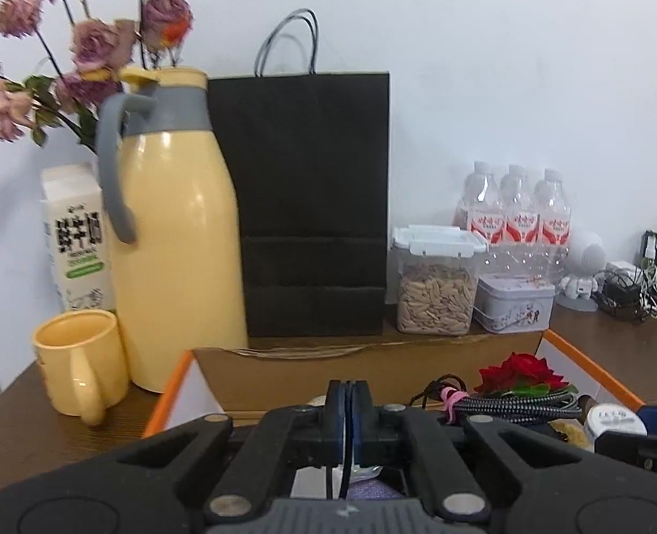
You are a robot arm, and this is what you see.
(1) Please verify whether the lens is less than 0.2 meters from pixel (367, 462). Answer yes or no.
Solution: yes
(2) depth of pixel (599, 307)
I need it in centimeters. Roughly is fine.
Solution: about 59 centimeters
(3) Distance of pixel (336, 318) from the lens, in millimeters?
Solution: about 507 millimeters
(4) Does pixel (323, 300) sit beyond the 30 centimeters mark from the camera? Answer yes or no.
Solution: yes
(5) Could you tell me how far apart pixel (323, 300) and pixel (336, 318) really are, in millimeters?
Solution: about 29 millimeters
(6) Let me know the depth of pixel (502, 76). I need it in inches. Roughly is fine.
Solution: about 21 inches
